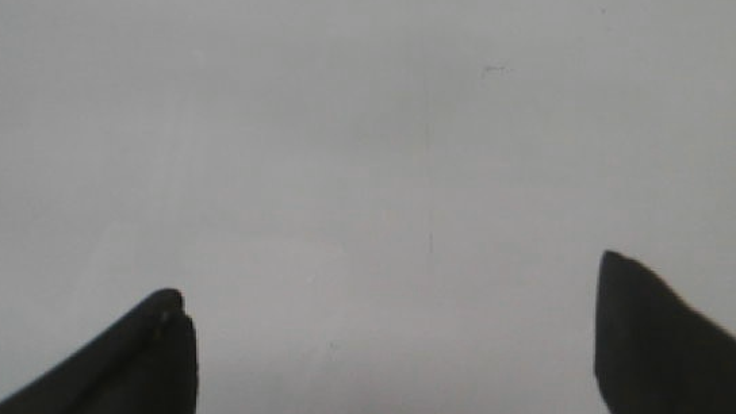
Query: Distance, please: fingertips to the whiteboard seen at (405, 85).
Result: Roughly 207 millimetres.
